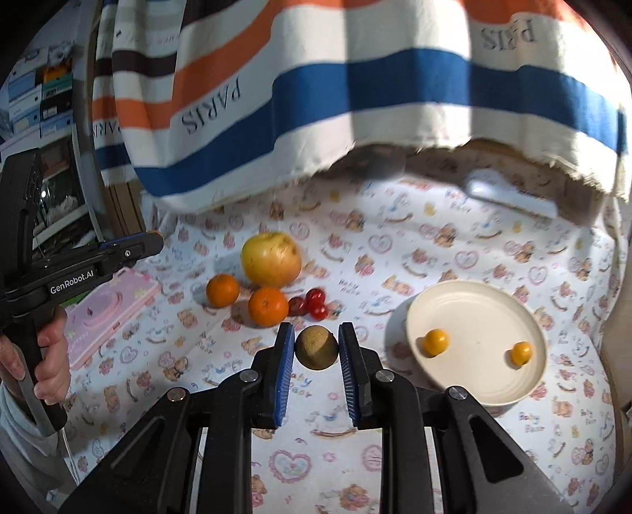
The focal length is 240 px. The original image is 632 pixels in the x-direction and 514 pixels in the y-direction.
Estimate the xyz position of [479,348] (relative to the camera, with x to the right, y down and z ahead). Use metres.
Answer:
(0.192, 0.096, 0.226)

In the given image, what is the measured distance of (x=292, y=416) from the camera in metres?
0.196

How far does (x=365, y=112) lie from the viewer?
236 millimetres

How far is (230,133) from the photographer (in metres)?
0.289

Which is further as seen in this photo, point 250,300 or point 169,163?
point 169,163

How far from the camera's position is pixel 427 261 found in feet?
1.078

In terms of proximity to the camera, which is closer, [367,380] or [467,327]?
[367,380]

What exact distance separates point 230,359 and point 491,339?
318 mm

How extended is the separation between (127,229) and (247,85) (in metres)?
1.331

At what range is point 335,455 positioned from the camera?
0.160 metres

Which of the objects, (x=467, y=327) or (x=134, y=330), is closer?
(x=467, y=327)

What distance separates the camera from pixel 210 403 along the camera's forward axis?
68 millimetres

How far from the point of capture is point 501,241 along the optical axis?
0.856 ft

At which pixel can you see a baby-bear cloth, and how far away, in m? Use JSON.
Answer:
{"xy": [434, 245], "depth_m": 0.311}

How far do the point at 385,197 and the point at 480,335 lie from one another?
0.711ft

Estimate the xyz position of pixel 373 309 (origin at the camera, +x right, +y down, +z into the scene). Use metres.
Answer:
(0.076, 0.057, 0.311)

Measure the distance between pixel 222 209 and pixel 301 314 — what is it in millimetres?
266

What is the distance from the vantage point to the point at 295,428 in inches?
7.27
